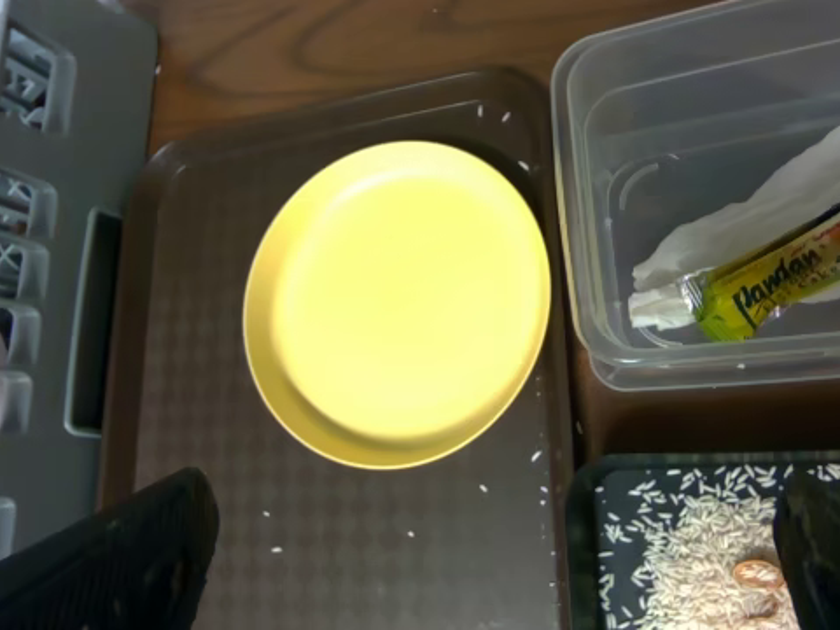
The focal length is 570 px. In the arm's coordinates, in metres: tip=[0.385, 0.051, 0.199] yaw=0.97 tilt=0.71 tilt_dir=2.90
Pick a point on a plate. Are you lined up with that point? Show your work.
Plate: at (398, 291)
Going straight down, the gripper lands at: (605, 470)
Gap right in the picture ≈ -0.115 m
Gap up in the picture ≈ 0.098 m
Picture right, in the arm's axes = (cos(yaw), sin(yaw)) = (cos(0.97), sin(0.97)) = (0.565, 0.825)
Picture up, in the arm's axes = (-sin(yaw), cos(yaw)) = (-0.825, 0.565)
Move = gap right × picture right + gap up × picture up = -0.115 × (0.565, 0.825) + 0.098 × (-0.825, 0.565) = (-0.146, -0.040) m
New position = tip + move = (0.385, 0.051) + (-0.146, -0.040) = (0.239, 0.011) m
Distance to move = √((-0.146)² + (-0.040)²) = 0.151 m
Lined up (within 0.02 m)? 0.151 ≥ 0.02, so no
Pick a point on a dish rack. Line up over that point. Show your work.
Dish rack: at (44, 76)
Going straight down, the gripper lands at: (605, 470)
Gap right in the picture ≈ -0.340 m
Gap up in the picture ≈ 0.240 m
Picture right, in the arm's axes = (cos(yaw), sin(yaw)) = (cos(0.97), sin(0.97)) = (0.565, 0.825)
Picture up, in the arm's axes = (-sin(yaw), cos(yaw)) = (-0.825, 0.565)
Move = gap right × picture right + gap up × picture up = -0.340 × (0.565, 0.825) + 0.240 × (-0.825, 0.565) = (-0.390, -0.145) m
New position = tip + move = (0.385, 0.051) + (-0.390, -0.145) = (-0.005, -0.094) m
Distance to move = √((-0.390)² + (-0.145)²) = 0.416 m
Already lined up (within 0.02 m)? 0.416 ≥ 0.02, so no
